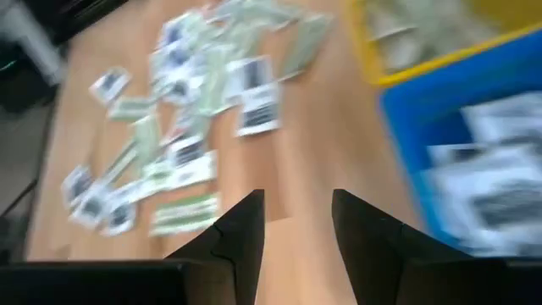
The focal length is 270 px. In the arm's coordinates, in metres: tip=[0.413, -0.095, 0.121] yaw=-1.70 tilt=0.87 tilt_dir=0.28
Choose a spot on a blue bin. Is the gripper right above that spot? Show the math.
Blue bin: at (474, 169)
Spot straight below the gripper: (358, 235)
Gap right in the picture ≈ 0.085 m
Gap up in the picture ≈ 0.037 m
Picture right, in the arm's axes = (cos(yaw), sin(yaw)) = (cos(-1.70), sin(-1.70)) = (-0.129, -0.992)
Picture up, in the arm's axes = (-sin(yaw), cos(yaw)) = (0.992, -0.129)
Move = gap right × picture right + gap up × picture up = 0.085 × (-0.129, -0.992) + 0.037 × (0.992, -0.129) = (0.026, -0.089) m
Target = tip + move = (0.413, -0.095) + (0.026, -0.089) = (0.439, -0.184) m
Distance to move = √(0.026² + (-0.089)²) = 0.093 m
Lined up (within 0.02 m)? 0.093 ≥ 0.02, so no
